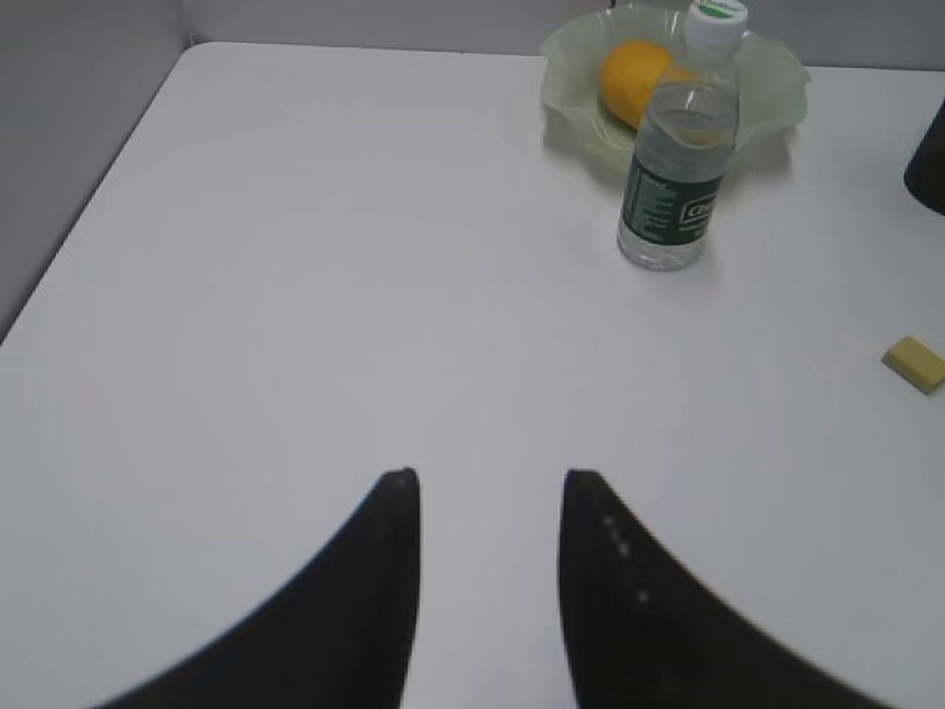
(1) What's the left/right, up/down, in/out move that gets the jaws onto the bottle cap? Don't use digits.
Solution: right by twelve centimetres, then up by eight centimetres, then forward by thirty-two centimetres
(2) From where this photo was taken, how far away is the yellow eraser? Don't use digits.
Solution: forty-four centimetres
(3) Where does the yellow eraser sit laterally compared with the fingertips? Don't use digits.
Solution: right by twenty-six centimetres
